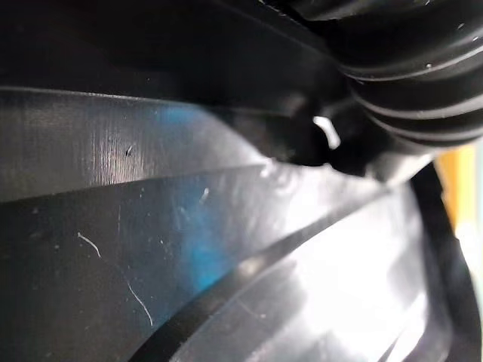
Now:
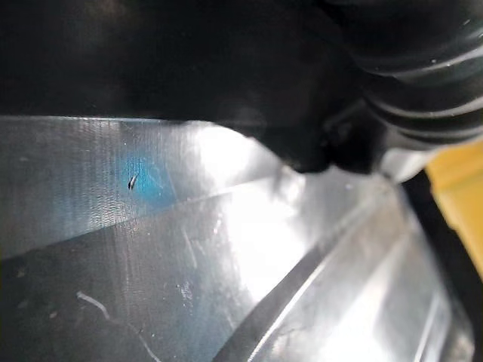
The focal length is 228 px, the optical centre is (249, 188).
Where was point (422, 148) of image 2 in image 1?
on the gripper
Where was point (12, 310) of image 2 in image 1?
on the gripper
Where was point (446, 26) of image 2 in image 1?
on the gripper
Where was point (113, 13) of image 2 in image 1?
out of view
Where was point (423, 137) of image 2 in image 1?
on the gripper
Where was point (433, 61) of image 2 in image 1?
on the gripper
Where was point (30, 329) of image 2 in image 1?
on the gripper
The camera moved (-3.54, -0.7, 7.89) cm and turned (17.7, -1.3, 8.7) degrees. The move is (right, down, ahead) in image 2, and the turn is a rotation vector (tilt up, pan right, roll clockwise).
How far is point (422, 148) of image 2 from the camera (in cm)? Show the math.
Same point in image 1: it moves with the camera, so can't triangulate
Depth by eye ≈ 8.9 cm
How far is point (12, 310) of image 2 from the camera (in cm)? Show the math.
Same point in image 1: it moves with the camera, so can't triangulate
Depth by eye ≈ 4.8 cm
